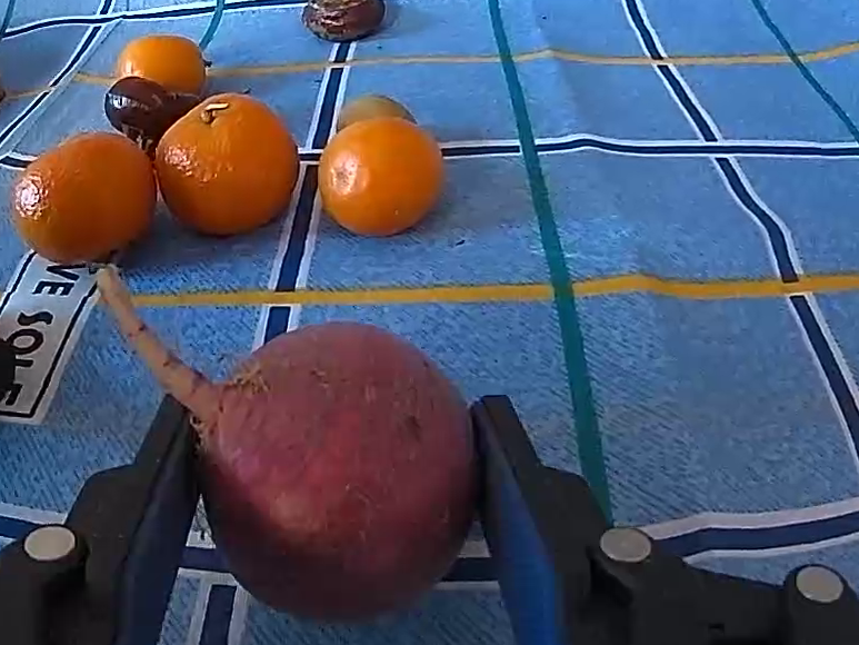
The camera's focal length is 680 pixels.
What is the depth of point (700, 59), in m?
0.289
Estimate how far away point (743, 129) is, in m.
0.241
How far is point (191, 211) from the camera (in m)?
0.210
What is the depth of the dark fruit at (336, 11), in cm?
34.4
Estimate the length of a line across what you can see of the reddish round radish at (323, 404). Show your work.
Physical size ≈ 3.9 cm
Edges: (200, 462), (425, 357)
Apparent size = √((425 − 200)² + (462 − 357)²) = 248 px
